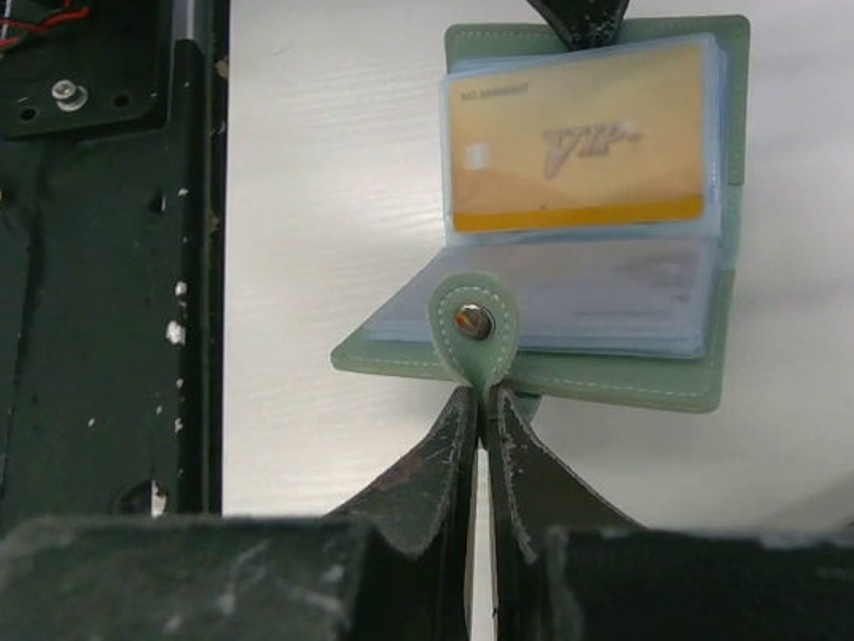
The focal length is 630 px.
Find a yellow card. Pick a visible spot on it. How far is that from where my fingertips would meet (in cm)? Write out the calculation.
Where the fingertips would meet: at (486, 402), depth ≈ 14.9 cm
Yellow card: at (577, 144), depth ≈ 20.3 cm
Forward = object depth − fingertip depth = 20.3 − 14.9 = 5.4 cm
Right of the fingertips ≈ 2.8 cm
Down from the fingertips ≈ -7.6 cm
Straight-line distance = √(forward² + right² + down²) = √(5.4² + 2.8² + (-7.6)²) = 9.7 cm
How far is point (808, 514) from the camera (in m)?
0.210
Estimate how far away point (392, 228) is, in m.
0.254
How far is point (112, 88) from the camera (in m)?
0.271
